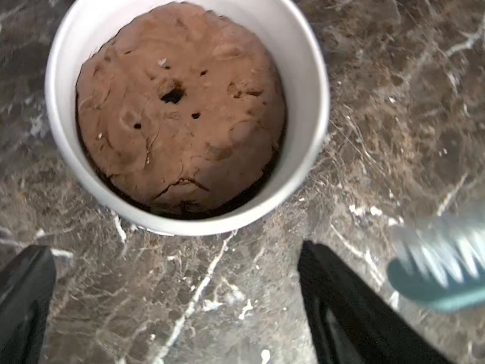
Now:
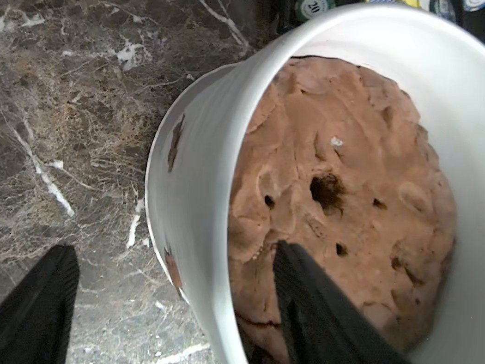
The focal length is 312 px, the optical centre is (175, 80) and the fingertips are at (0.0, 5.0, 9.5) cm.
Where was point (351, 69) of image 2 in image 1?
[147, 16]
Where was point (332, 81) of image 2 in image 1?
[141, 32]
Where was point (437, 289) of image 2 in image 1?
[276, 86]
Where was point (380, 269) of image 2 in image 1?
[225, 105]
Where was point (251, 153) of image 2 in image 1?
[107, 111]
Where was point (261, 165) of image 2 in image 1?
[118, 112]
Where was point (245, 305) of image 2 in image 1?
[152, 188]
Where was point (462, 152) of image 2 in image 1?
[233, 6]
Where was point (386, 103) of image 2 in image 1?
[175, 17]
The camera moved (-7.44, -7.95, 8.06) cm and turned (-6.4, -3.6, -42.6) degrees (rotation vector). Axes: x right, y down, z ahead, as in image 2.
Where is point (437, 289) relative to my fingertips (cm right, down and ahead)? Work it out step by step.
Same point in image 1: (276, 86)
Lens distortion: small
With the camera's turn undone = (276, 86) rotated by (6.4, 3.6, 42.6) degrees = (276, 129)
Disparity in x = 276 - 437 = -161 px
Pixels from centre = 276 - 175 = 101 px
Depth = (focal length · move right - pixels from centre · move ahead) / disparity = (312 · (-7.44) - 101 · 8.06) / (-161) = (-2321.28 - 814.06) / (-161) = -3135.34 / (-161) = 19.5 cm
Right of the camera ≈ 16.5 cm
Down from the camera ≈ 12.3 cm
From the fingertips = (right, down, depth) - fingertips = (16.5, 12.3, 19.5) - (0.0, 5.0, 9.5) = (16.5, 7.3, 10.0) cm
Between the fingers? no
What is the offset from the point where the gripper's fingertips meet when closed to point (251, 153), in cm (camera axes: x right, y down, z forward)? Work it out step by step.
Same point in image 1: (107, 111)
Lens distortion: small
With the camera's turn undone = (107, 111) rotated by (6.4, 3.6, 42.6) degrees = (135, 32)
Disparity in y = 32 - 153 = -121 px
Pixels from centre = 32 - 80 = -48 px
Depth = (focal length · move down - pixels from centre · move ahead) / disparity = (312 · (-7.95) - (-48) · 8.06) / (-121) = (-2480.4 - (-386.88)) / (-121) = -2093.52 / (-121) = 17.3 cm
Right of the camera ≈ 4.2 cm
Down from the camera ≈ 3.8 cm
From the fingertips = (right, down, depth) - fingertips = (4.2, 3.8, 17.3) - (0.0, 5.0, 9.5) = (4.2, -1.2, 7.8) cm
Between the fingers? no
